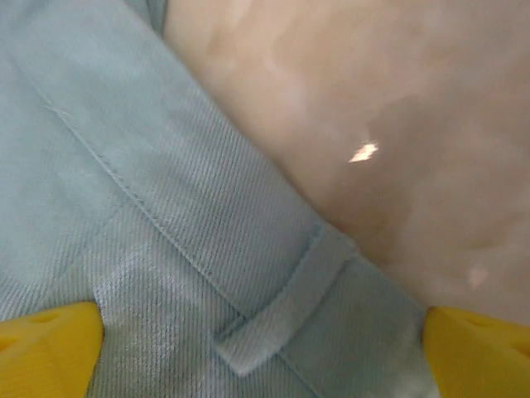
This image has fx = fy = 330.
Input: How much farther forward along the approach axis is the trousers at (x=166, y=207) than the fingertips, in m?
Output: 0.020 meters.
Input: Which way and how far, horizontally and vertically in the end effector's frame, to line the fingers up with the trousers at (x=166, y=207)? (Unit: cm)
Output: Left 3.0 centimeters; up 2.6 centimeters.
